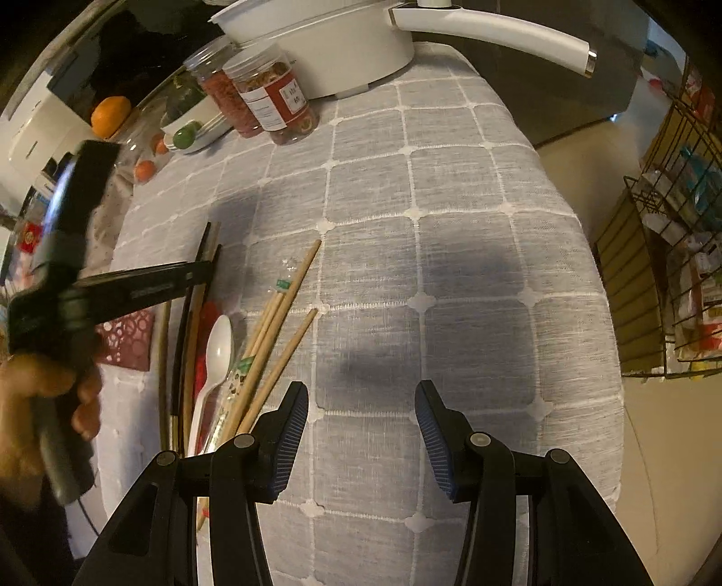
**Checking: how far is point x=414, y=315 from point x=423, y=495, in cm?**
11.4 cm

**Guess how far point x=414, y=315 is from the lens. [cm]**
17.4 cm

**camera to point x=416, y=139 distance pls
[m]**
0.211 m

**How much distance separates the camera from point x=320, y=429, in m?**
0.169 m

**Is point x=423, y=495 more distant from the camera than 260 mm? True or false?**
False

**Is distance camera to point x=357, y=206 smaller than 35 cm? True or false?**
True

